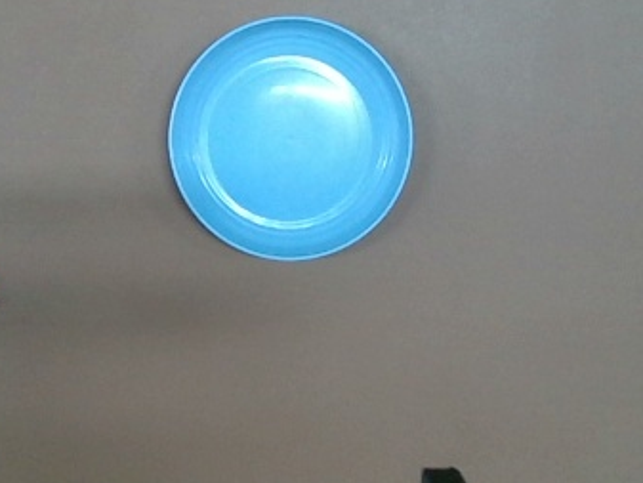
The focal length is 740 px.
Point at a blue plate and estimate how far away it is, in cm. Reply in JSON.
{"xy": [290, 123], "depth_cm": 61.5}
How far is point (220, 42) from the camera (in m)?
0.59
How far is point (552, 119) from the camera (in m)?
0.61
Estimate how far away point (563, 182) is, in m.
0.62
